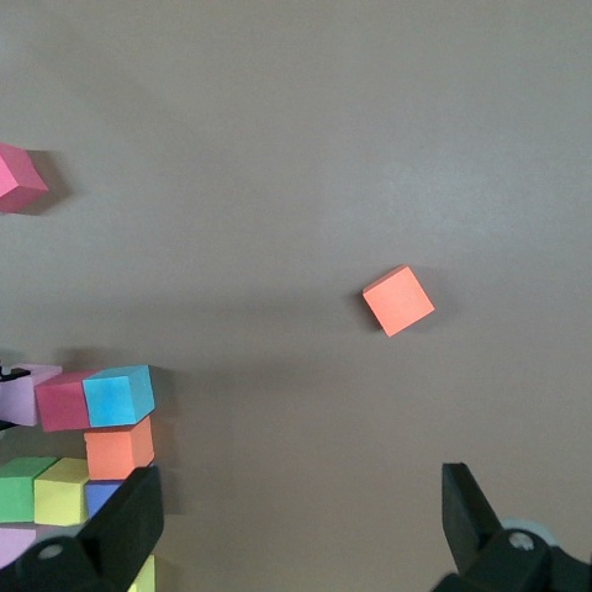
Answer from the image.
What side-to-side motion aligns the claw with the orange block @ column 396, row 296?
3.4 inches right
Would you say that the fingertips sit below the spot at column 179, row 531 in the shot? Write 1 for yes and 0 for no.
0
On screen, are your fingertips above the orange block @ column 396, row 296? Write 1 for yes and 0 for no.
0
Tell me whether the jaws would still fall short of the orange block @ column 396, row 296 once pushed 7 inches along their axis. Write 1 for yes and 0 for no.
1
